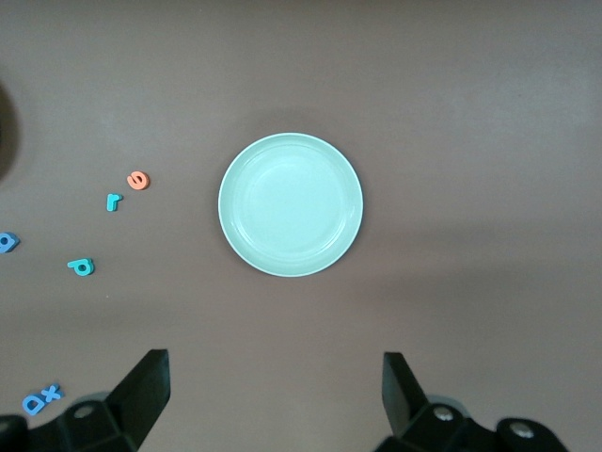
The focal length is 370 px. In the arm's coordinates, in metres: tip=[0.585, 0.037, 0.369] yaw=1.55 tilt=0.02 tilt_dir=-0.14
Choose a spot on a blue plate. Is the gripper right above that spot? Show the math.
Blue plate: pixel (292, 202)
Going straight down, the gripper lands at: (294, 234)
Error right in the image ≈ -0.002 m
Error up in the image ≈ 0.045 m
Image right, in the arm's axes = (cos(yaw), sin(yaw)) = (cos(1.55), sin(1.55)) = (0.021, 1.000)
Image up, in the arm's axes = (-sin(yaw), cos(yaw)) = (-1.000, 0.021)
Move = error right × image right + error up × image up = -0.002 × (0.021, 1.000) + 0.045 × (-1.000, 0.021) = (-0.045, -0.001) m
New position = tip + move = (0.585, 0.037) + (-0.045, -0.001) = (0.540, 0.036) m
Distance to move = √((-0.045)² + (-0.001)²) = 0.045 m
Lined up (within 0.02 m)? 0.045 ≥ 0.02, so no
